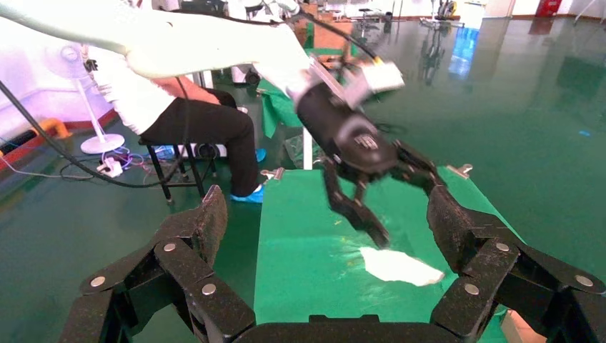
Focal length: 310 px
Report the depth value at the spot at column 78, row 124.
235.6 cm
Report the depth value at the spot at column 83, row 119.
235.5 cm
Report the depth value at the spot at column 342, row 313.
53.0 cm
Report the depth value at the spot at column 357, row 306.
54.1 cm
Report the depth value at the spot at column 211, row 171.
192.8 cm
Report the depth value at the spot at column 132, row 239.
150.4 cm
